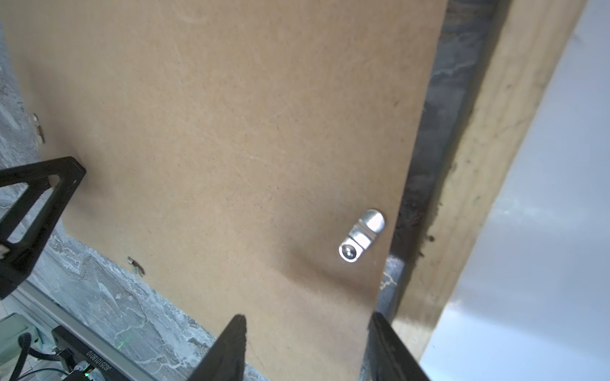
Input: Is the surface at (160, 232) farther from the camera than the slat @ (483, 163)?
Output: Yes.
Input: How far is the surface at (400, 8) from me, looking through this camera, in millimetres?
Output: Close to 70 millimetres.
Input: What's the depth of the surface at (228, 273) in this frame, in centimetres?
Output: It's 14.1 centimetres away.
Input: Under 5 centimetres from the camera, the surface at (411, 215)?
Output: No.
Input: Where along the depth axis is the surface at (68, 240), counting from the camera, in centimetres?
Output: The camera is 25.5 centimetres from the surface at (68, 240).
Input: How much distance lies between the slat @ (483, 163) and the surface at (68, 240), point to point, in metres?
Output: That's roughly 0.356 metres.
